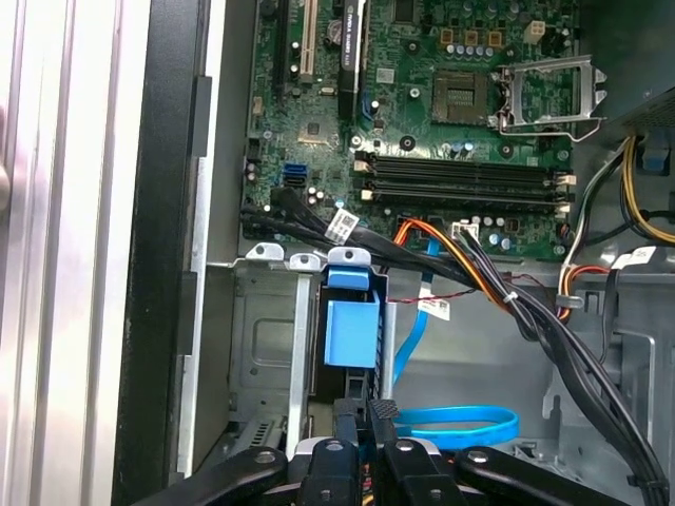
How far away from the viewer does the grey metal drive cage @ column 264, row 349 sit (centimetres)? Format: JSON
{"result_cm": 32.3}
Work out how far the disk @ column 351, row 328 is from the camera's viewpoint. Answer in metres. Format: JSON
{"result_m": 0.169}
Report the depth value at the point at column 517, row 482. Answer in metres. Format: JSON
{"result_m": 0.098}
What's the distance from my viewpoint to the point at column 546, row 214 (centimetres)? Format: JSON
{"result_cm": 31.3}
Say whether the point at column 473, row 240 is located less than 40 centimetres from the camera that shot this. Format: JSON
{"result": true}
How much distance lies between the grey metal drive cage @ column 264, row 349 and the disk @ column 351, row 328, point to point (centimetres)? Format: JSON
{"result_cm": 17.1}
